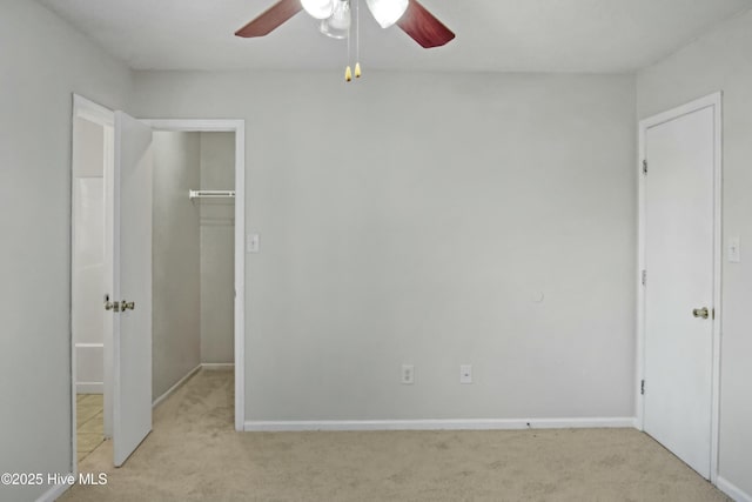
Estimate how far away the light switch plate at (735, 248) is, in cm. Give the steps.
Opposite edges: (734, 237), (734, 262)
Physical size ≈ 13.1 cm
Size in the image = 262 − 237 = 25 px
Focal length ≈ 490 px
Distance = focal length × physical size ÷ size in the image = 490 × 13.1 ÷ 25 = 256.8 cm
